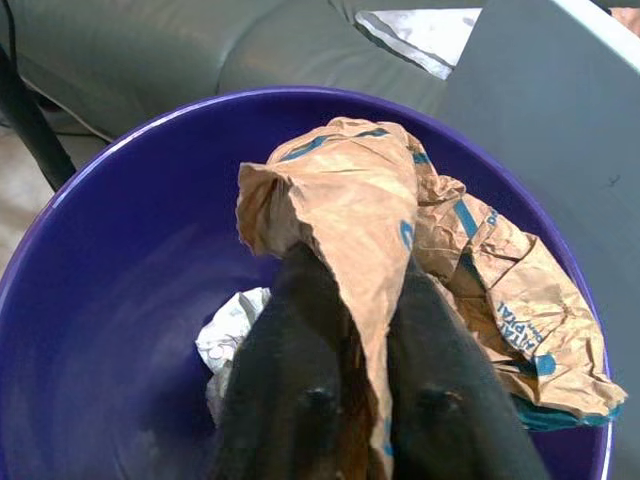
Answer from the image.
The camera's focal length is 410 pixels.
camera range to the point at <418, 33>	57.4 centimetres
lens-to-point at <598, 21> distance	23.5 centimetres
the point at <513, 86> camera distance	28.3 centimetres
3D distance between the point at <598, 21> and the point at <633, 211>	11.2 centimetres
the point at <633, 211> distance from lens	23.1 centimetres
the point at <154, 42> depth value	52.6 centimetres
